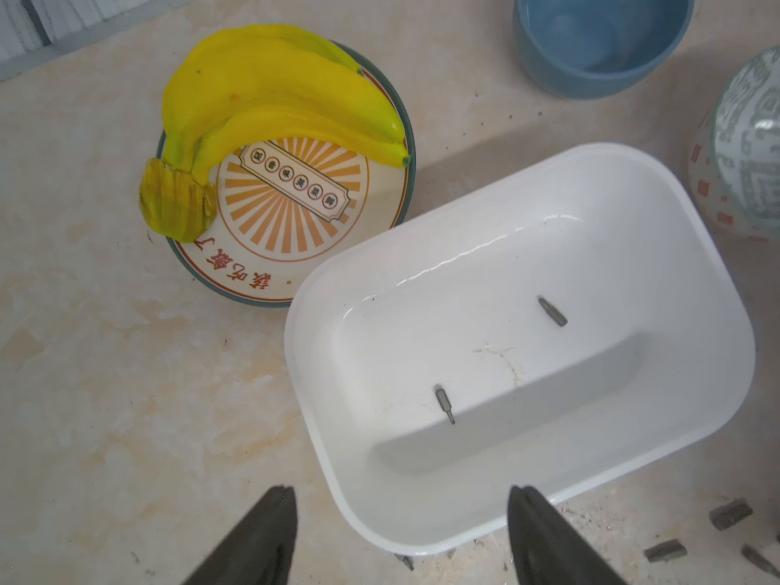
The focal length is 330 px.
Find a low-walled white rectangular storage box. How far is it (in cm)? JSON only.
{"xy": [623, 213], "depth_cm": 19.7}
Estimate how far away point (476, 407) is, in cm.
23.4
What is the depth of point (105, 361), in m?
0.257
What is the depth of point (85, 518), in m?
0.246
